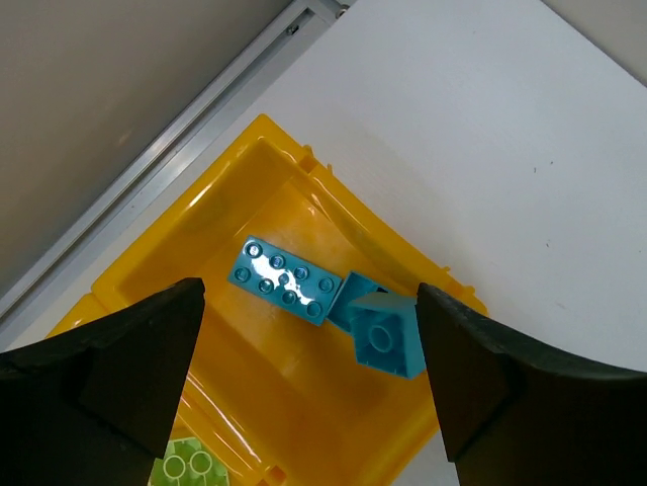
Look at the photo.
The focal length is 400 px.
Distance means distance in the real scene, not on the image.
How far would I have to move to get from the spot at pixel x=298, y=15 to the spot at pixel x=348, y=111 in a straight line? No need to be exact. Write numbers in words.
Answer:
Ten centimetres.
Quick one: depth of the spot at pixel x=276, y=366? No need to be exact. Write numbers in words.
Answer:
Twenty-five centimetres.
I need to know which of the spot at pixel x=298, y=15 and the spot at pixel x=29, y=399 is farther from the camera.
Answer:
The spot at pixel x=298, y=15.
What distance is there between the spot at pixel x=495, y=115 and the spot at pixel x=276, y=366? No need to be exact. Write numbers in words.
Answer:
Twenty-two centimetres.
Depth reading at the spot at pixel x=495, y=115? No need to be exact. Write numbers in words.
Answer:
Twenty-seven centimetres.
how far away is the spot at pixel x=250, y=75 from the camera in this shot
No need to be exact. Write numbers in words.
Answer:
Thirty-one centimetres.
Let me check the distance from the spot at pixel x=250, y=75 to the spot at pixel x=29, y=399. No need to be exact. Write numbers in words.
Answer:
Twenty-nine centimetres.
